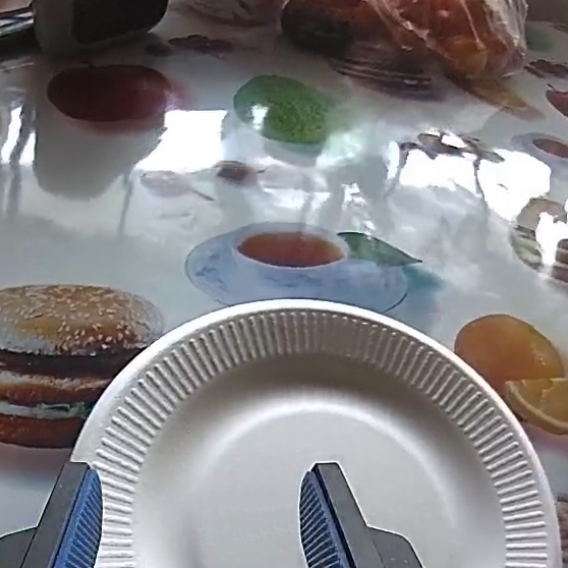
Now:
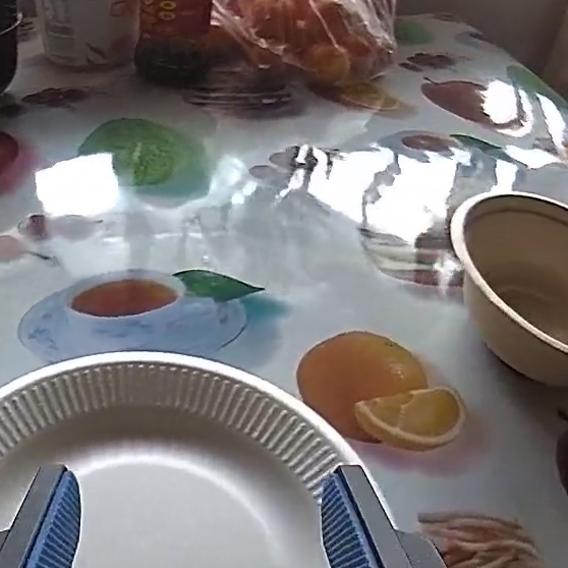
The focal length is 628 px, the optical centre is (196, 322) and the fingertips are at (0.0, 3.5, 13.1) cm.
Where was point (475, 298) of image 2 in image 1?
out of view
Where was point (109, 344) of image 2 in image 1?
[283, 292]
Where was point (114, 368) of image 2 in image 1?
[307, 315]
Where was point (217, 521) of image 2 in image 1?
[394, 474]
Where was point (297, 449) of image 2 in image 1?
[472, 416]
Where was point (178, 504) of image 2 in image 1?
[358, 454]
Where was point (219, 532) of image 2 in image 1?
[396, 486]
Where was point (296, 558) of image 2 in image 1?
[468, 519]
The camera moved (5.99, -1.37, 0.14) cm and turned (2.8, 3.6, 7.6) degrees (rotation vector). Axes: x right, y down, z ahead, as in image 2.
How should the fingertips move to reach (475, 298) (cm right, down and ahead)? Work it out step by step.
Same point in image 1: out of view, so can't triangulate
Depth ≈ 27.5 cm
Right of the camera ≈ 13.2 cm
Down from the camera ≈ -1.1 cm
Offset = (right, down, depth) − fingertips = (13.2, -1.1, 27.5) − (0.0, 3.5, 13.1) = (13.2, -4.6, 14.4) cm
Between the fingers? no
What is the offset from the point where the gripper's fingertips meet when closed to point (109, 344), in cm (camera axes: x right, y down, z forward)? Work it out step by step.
Same point in image 1: (283, 292)
Lens distortion: small
Corrected for the turn = (283, 292) rotated by (-2.8, -3.6, -7.6) degrees = (240, 314)
Disparity in x = 240 − 109 = 131 px
Pixels from centre = 240 − 196 = 44 px
Depth = (focal length × move right − pixels from centre × move ahead) ÷ disparity = (628 × 5.99 − 44 × 0.14) ÷ 131 = (3761.72 − 6.16) ÷ 131 = 3755.56 ÷ 131 = 28.7 cm
Right of the camera = (x − centre x) × depth ÷ focal length = (109 − 196) × 28.7 ÷ 628 = -4.0 cm
Down from the camera = (y − centre y) × depth ÷ focal length = (344 − 322) × 28.7 ÷ 628 = 1.0 cm
Offset = (right, down, depth) − fingertips = (-4.0, 1.0, 28.7) − (0.0, 3.5, 13.1) = (-4.0, -2.5, 15.6) cm
Between the fingers? no
